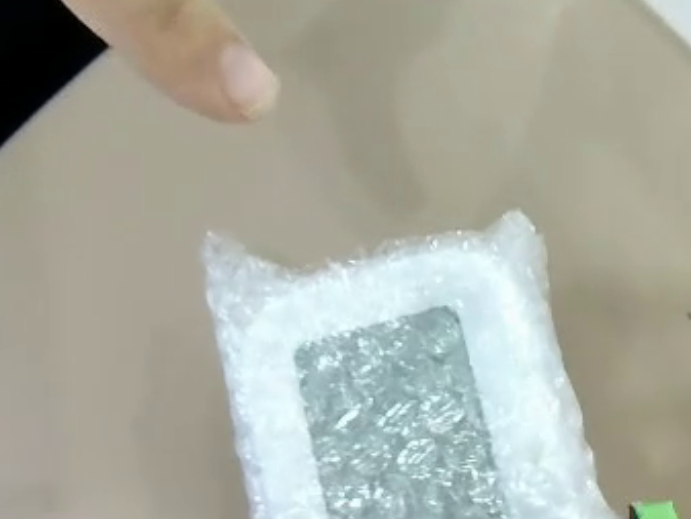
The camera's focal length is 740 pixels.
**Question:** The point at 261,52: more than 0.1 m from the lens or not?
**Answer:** Yep.

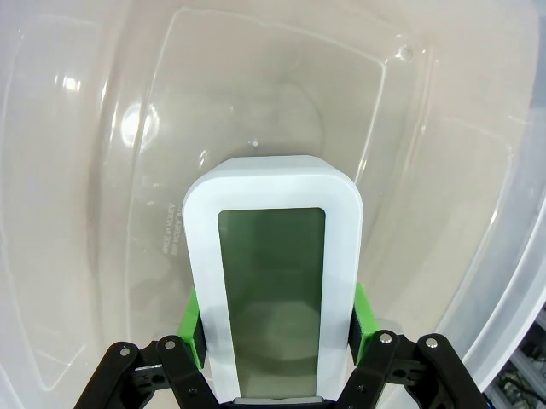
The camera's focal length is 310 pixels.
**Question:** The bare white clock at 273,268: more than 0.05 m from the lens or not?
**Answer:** Yep.

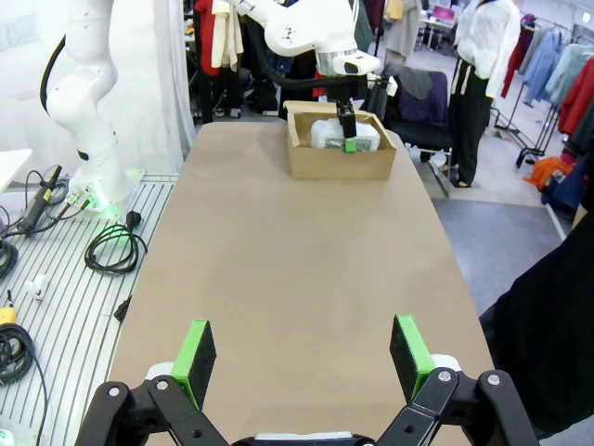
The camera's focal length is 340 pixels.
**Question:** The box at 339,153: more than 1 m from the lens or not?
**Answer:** Nope.

